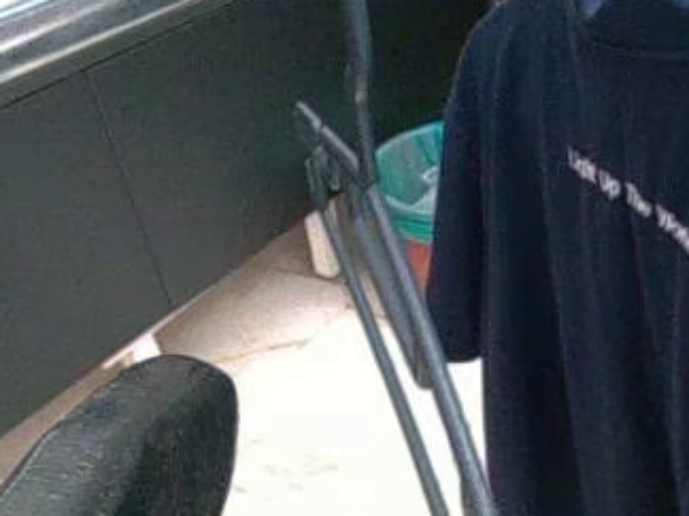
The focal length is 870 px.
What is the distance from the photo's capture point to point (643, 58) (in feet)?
1.136

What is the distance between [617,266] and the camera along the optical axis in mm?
415

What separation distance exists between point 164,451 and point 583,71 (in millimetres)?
358

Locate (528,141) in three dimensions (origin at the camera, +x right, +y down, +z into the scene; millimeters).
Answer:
(103, -65, 476)

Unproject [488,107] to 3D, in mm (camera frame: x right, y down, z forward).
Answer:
(83, -86, 496)

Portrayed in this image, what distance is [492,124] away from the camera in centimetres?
49.2

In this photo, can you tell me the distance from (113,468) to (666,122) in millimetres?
321

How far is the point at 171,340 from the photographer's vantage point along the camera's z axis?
4.624 feet

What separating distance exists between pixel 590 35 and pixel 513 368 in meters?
0.248

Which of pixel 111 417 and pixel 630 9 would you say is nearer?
pixel 111 417

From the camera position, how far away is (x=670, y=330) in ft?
1.250

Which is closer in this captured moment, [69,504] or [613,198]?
[69,504]

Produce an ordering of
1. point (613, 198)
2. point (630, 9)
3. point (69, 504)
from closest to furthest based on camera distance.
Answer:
1. point (69, 504)
2. point (630, 9)
3. point (613, 198)

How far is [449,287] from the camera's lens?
602mm

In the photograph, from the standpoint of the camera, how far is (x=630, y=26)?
0.343 m

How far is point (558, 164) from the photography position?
17.60 inches

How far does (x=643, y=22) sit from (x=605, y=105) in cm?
5.6
